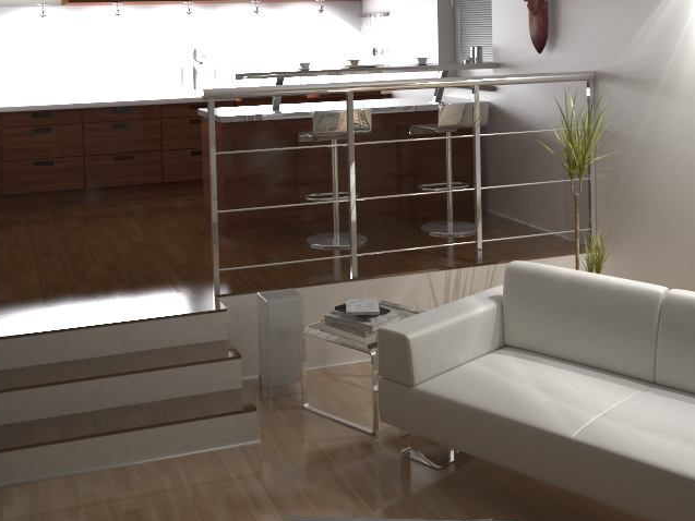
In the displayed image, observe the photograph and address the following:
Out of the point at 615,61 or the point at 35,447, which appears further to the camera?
the point at 615,61

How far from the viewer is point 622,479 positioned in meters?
3.34

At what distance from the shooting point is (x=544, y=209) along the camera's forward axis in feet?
20.4

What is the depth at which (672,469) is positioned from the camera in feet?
10.6

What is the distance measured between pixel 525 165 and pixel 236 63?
3139 mm

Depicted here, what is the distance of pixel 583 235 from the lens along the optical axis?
231 inches

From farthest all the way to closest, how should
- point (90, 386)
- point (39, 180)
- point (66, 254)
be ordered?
point (39, 180) → point (66, 254) → point (90, 386)

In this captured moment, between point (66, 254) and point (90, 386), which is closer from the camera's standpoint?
point (90, 386)

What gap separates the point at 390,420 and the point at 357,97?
15.1 ft

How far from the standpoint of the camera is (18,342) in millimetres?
4412

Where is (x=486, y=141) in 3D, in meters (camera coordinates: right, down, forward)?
(0.99, -0.85, 6.81)

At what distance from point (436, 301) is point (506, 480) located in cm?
155

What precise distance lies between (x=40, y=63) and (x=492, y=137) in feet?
12.5

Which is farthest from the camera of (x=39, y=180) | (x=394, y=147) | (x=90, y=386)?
(x=39, y=180)

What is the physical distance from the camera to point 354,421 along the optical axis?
4586 millimetres

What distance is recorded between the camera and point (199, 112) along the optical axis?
6622 millimetres

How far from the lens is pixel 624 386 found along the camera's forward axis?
12.6 feet

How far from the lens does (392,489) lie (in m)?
3.96

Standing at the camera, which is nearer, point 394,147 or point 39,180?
point 394,147

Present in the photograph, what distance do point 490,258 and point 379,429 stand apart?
1488mm

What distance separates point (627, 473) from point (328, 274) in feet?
7.60

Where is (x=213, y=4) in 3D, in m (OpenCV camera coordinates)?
(-1.18, -2.23, 8.15)

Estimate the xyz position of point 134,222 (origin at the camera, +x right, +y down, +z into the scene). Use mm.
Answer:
(-1500, -263, 6780)
